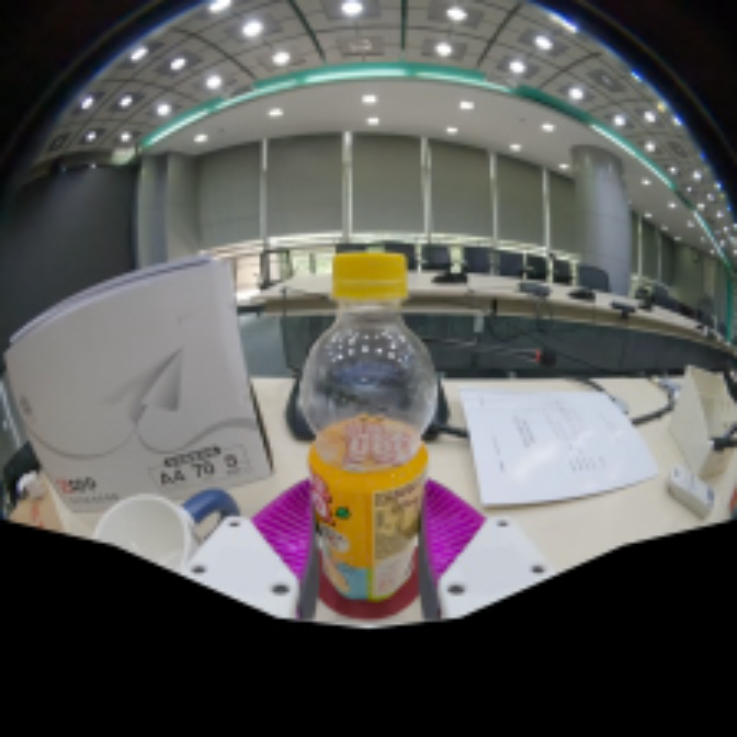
<question>Could you work out the distance between the point at (x=320, y=304) and the point at (x=373, y=185) (m)? Leave out the unit.</question>
<answer>3.86</answer>
<question>Give the depth of the point at (x=320, y=304) relative to the camera. Answer in m. Leave out the unit.</question>
<answer>1.44</answer>
<question>How far does the point at (x=268, y=149) sit from the point at (x=241, y=182) (m)? Leave out the unit.</question>
<answer>0.74</answer>
<question>Compute the depth of the point at (x=149, y=231) in camera coordinates. Answer in m. Leave out the unit.</question>
<answer>2.90</answer>
